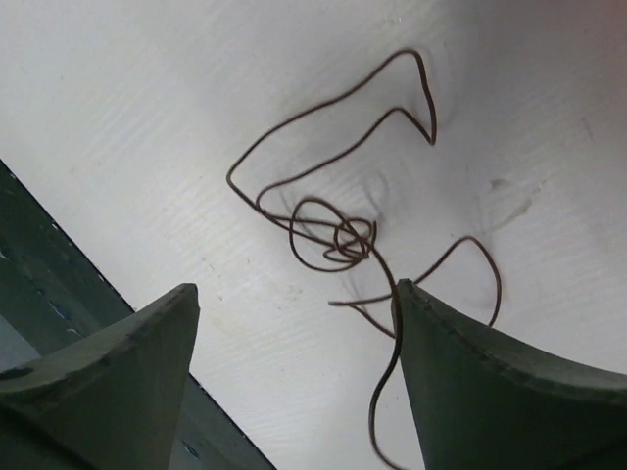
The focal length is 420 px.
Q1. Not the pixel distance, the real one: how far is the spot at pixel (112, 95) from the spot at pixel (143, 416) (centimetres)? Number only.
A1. 17.4

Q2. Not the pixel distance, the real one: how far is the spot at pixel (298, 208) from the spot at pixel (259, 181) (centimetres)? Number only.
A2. 2.4

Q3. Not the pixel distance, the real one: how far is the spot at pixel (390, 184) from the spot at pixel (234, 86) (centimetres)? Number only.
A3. 8.3

